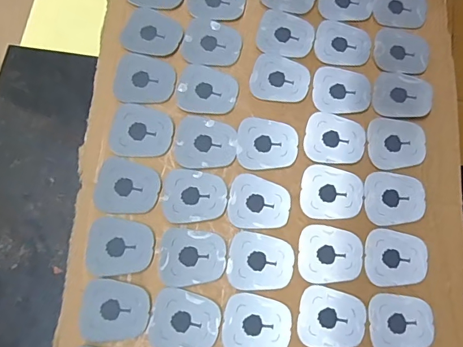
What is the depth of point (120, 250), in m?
0.246
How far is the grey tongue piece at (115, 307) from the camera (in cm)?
23.7
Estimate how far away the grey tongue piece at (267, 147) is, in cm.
26.7
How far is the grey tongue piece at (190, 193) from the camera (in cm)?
25.7
